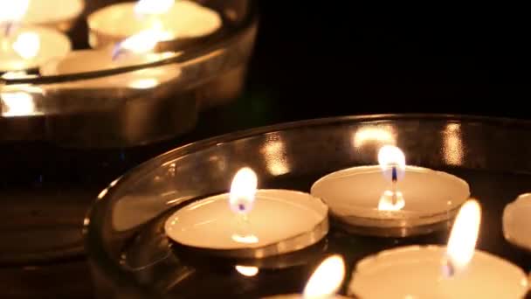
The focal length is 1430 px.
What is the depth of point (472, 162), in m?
0.360
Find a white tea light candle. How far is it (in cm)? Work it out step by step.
Position in the image: (249, 220)
Edge pixels: (165, 225), (326, 217)
Size in the image = √((326 - 165)² + (225 - 217)²) = 161 px
Actual size ≈ 3.8 cm
Depth = focal length × actual size / size in the image = 1430 × 3.8 / 161 = 33.8 cm
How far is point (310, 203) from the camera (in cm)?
33.8
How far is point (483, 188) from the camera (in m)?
0.354
